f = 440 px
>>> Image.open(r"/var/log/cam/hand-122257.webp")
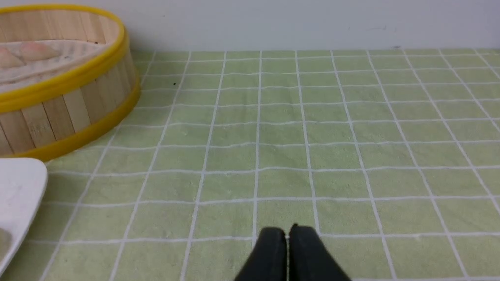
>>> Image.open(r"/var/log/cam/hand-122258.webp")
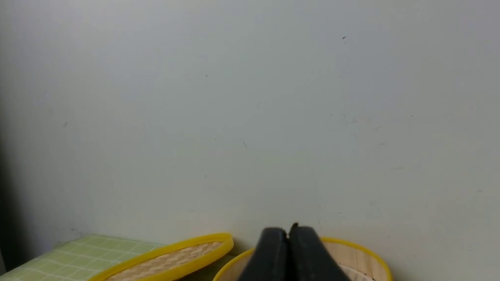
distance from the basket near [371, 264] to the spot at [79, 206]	71 centimetres
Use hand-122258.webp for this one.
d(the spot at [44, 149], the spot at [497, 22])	96 centimetres
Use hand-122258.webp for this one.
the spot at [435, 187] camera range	63 centimetres
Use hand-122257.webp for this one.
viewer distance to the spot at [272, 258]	10 centimetres
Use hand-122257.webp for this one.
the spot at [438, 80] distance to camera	52 centimetres
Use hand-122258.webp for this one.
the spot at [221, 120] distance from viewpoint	79 centimetres
